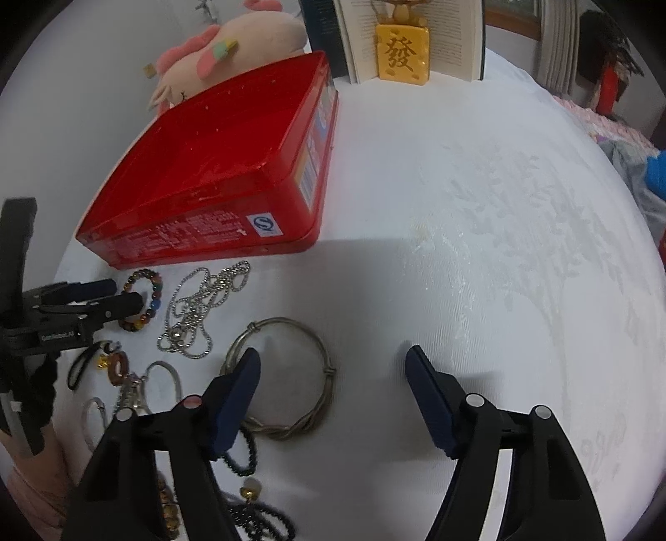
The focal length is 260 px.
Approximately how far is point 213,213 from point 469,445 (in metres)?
0.151

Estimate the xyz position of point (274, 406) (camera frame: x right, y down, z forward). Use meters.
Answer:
(-0.030, 0.064, 0.121)

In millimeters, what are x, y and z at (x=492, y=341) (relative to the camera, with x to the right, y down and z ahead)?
(82, 30, 110)

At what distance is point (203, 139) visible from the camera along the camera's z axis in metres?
0.287

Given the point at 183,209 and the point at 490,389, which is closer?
the point at 490,389

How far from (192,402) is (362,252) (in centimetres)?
11.7

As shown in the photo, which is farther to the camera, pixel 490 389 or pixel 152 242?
pixel 152 242

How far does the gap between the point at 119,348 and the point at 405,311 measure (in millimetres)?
233

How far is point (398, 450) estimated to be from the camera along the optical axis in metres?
0.099

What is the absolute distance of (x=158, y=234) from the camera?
0.481ft

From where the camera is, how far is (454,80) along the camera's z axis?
244mm

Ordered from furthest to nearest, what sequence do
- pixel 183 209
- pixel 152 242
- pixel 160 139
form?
pixel 160 139
pixel 152 242
pixel 183 209

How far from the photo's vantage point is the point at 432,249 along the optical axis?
140 millimetres

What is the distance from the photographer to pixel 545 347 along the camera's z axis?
9.9cm

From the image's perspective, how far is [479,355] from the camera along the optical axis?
0.357ft

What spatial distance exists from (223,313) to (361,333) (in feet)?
0.289

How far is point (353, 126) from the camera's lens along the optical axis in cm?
21.4
